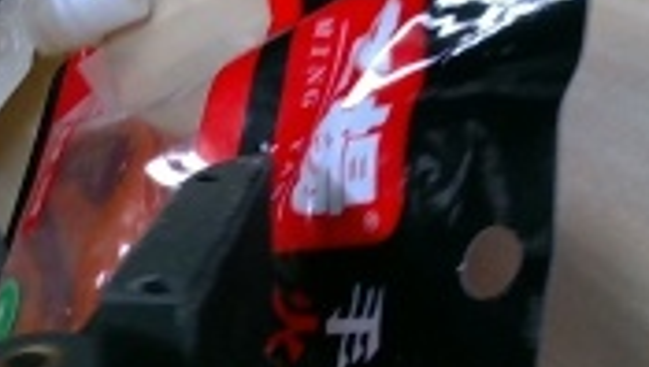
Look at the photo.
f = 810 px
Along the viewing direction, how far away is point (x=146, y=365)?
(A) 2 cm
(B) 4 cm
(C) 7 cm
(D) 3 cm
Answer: (C)
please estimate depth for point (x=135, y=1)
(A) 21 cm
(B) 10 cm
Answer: (A)
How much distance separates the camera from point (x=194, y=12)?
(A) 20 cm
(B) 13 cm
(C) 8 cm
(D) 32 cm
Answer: (A)
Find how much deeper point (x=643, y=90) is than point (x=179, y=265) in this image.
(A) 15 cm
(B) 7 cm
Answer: (B)
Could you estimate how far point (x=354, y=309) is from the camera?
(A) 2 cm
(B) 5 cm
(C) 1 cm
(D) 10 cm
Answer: (D)
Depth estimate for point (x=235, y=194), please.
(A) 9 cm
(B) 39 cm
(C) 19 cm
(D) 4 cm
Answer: (A)
